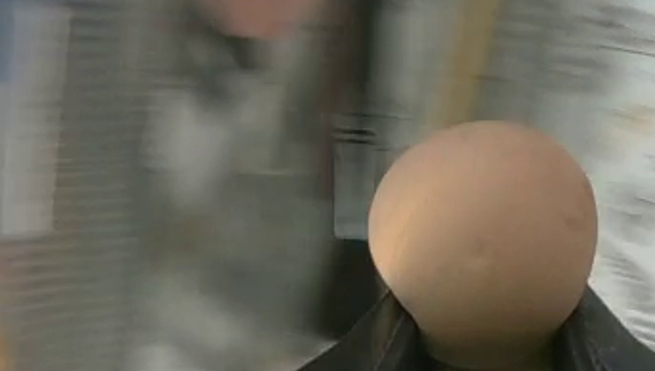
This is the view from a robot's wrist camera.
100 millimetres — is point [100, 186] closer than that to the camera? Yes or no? No
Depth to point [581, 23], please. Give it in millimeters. About 301 millimetres
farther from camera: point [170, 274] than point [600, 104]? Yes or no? Yes
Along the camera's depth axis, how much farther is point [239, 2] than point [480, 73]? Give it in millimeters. About 51 millimetres
